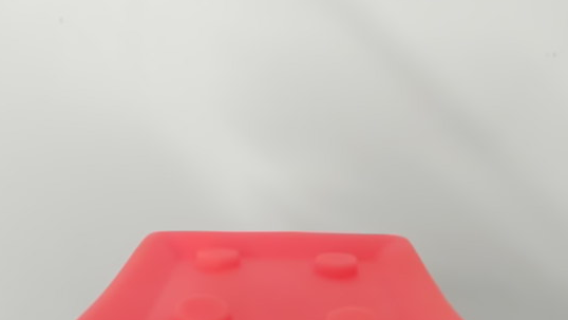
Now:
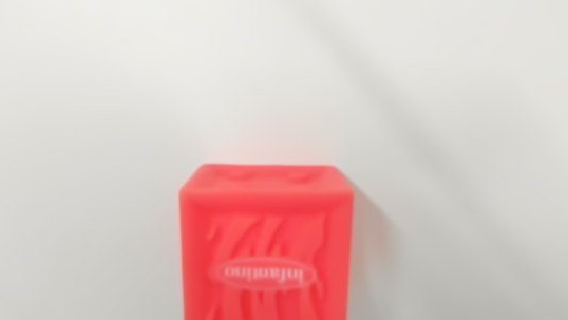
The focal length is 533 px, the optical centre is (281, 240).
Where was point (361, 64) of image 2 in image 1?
[388, 166]
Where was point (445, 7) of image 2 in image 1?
[466, 104]
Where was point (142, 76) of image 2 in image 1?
[174, 200]
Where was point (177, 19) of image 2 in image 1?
[204, 144]
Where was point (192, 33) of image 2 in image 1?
[219, 155]
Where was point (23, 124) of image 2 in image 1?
[65, 256]
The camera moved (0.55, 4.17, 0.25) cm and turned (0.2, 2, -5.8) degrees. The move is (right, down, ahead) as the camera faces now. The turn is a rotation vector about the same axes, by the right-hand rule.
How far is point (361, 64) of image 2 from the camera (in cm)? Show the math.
Same point in image 1: (388, 166)
Lens distortion: small
Corrected for the turn = (388, 166) rotated by (-0.2, -2, 5.8) degrees = (376, 179)
Shift in y = 179 − 64 = 115 px
Pixels from centre = 179 − 240 = -61 px
Depth = (focal length × move down − pixels from centre × move ahead) ÷ shift = (533 × 4.17 − (-61) × 0.25) ÷ 115 = (2222.61 − (-15.25)) ÷ 115 = 2237.86 ÷ 115 = 19.5 cm
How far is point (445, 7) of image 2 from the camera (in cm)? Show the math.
Same point in image 1: (466, 104)
Lens distortion: small
Corrected for the turn = (466, 104) rotated by (-0.2, -2, 5.8) degrees = (458, 126)
Shift in y = 126 − 7 = 119 px
Pixels from centre = 126 − 240 = -114 px
Depth = (focal length × move down − pixels from centre × move ahead) ÷ shift = (533 × 4.17 − (-114) × 0.25) ÷ 119 = (2222.61 − (-28.5)) ÷ 119 = 2251.11 ÷ 119 = 18.9 cm
